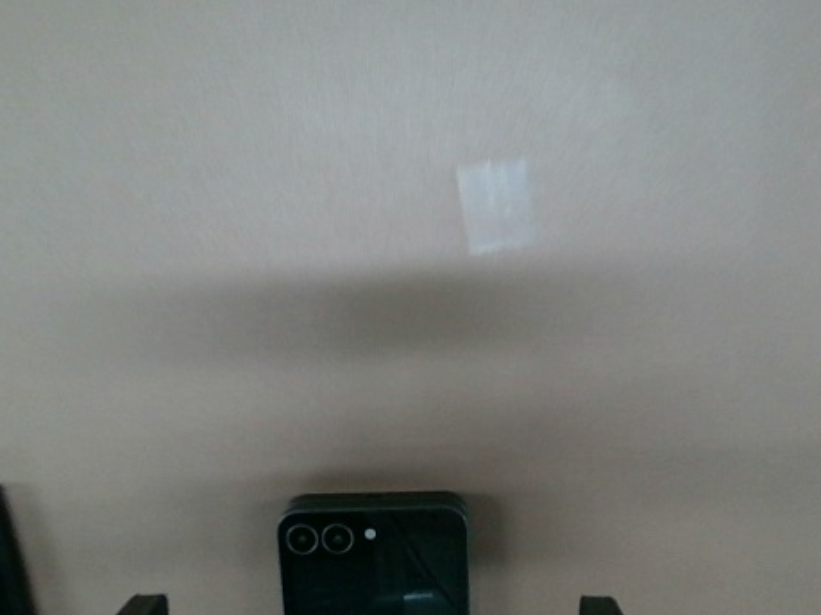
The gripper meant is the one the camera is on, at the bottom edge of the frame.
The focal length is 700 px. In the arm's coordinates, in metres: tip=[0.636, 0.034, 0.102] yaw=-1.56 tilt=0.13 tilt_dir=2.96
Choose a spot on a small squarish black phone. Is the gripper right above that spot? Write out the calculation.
Small squarish black phone: at (374, 562)
Spot straight below the gripper: (398, 457)
Error right in the image ~ -0.008 m
Error up in the image ~ -0.034 m
Image right, in the arm's axes = (cos(yaw), sin(yaw)) = (cos(-1.56), sin(-1.56)) = (0.011, -1.000)
Image up, in the arm's axes = (-sin(yaw), cos(yaw)) = (1.000, 0.011)
Move = error right * image right + error up * image up = -0.008 * (0.011, -1.000) + (-0.034) * (1.000, 0.011) = (-0.034, 0.008) m
New position = tip + move = (0.636, 0.034) + (-0.034, 0.008) = (0.602, 0.042) m
Distance to move = sqrt((-0.034)**2 + 0.008**2) = 0.035 m
Lined up (within 0.02 m)? 0.035 >= 0.02, so no
